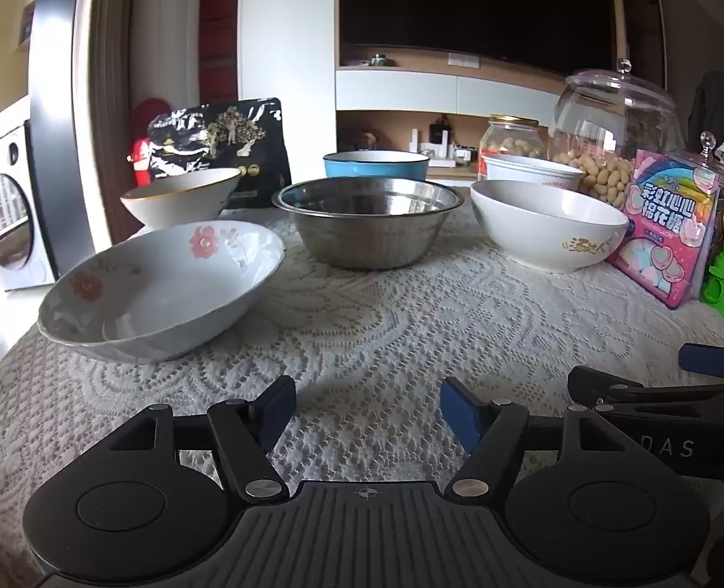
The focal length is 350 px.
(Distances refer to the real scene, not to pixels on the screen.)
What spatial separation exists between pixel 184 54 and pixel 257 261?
1.58 metres

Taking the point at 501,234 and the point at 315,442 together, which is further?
the point at 501,234

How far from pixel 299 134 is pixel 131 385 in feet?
5.15

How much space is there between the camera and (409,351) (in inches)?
7.82

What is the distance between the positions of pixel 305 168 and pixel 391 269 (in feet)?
4.78

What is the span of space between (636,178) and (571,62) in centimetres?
192.6

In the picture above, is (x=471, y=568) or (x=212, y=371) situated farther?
(x=212, y=371)

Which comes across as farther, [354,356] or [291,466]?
[354,356]

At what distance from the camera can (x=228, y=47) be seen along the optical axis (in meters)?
1.45

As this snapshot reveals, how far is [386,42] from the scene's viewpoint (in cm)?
139.9

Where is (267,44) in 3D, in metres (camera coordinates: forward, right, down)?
(1.274, -0.437, -1.151)

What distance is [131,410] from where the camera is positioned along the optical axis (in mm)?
150

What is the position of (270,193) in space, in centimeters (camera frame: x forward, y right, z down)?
(47.4, -13.0, -14.4)

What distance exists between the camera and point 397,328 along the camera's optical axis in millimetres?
219

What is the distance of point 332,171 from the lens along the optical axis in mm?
412

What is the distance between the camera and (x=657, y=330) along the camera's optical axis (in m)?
0.20

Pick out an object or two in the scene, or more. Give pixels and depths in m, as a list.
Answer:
- white tub (532, 173): 0.365 m
- black patterned bag (225, 138): 0.448 m
- gold-rimmed white bowl (183, 197): 0.315 m
- steel bowl (368, 220): 0.241 m
- blue bowl (377, 165): 0.379 m
- shallow flowered bowl (164, 288): 0.259 m

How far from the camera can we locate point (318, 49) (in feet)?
4.31
